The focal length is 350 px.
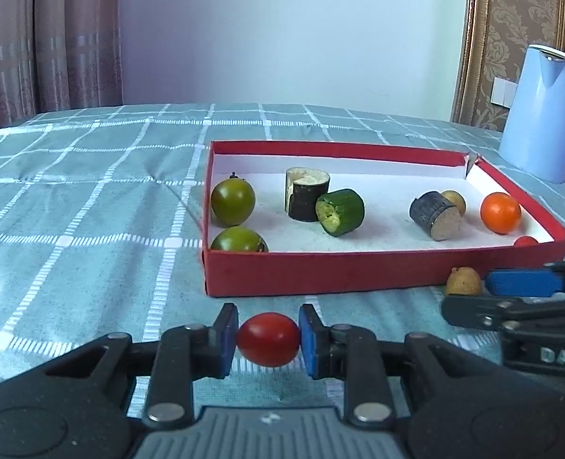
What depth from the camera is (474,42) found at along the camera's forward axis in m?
0.867

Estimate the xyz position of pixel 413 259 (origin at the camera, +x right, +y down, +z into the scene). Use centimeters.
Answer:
(8.1, 1.8, 20.7)

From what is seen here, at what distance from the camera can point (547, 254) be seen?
0.772ft

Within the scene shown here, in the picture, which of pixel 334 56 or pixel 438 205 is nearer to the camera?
pixel 438 205

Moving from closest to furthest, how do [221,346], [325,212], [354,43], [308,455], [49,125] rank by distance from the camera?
[308,455]
[221,346]
[325,212]
[49,125]
[354,43]

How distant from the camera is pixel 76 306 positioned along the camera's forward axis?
0.180 metres

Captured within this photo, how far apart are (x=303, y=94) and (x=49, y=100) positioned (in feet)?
2.751

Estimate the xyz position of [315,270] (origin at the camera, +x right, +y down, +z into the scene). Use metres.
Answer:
(0.019, 0.023, 0.200)

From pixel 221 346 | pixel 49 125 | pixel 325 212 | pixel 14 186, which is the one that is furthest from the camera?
pixel 49 125

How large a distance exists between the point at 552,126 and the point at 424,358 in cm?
61.0

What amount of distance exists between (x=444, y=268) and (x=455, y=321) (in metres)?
0.047

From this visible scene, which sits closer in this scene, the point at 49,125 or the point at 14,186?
the point at 14,186

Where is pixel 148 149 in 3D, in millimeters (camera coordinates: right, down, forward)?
(-165, -98, 404)

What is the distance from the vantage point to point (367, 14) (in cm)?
98.1

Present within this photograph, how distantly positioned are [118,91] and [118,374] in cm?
140.2

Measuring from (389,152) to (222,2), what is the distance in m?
0.996

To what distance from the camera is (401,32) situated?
0.992 m

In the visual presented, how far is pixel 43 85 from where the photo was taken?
0.799 meters

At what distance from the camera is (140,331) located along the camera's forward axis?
0.172 m

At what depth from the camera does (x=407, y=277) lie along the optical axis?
0.711 ft

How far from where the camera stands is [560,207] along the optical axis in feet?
1.250

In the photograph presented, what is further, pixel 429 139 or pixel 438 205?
pixel 429 139

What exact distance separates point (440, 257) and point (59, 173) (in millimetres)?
378
